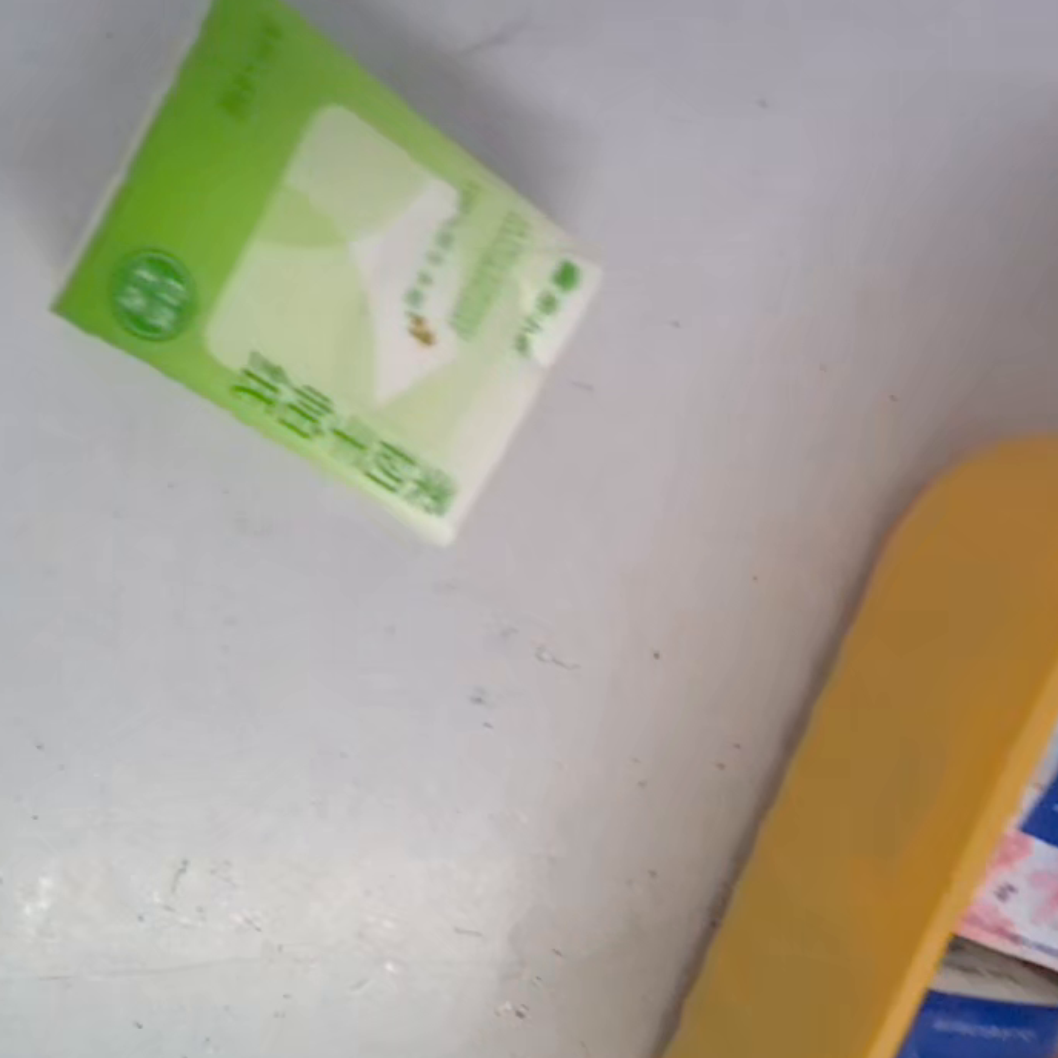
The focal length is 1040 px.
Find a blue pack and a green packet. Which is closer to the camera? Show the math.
Blue pack: pixel (989, 1031), depth ≈ 21.0 cm
Green packet: pixel (312, 262), depth ≈ 15.1 cm
Comparison: 15.1 < 21.0
Closer: green packet
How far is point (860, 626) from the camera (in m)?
0.232
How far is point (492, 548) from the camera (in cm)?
20.8
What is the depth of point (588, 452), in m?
0.208
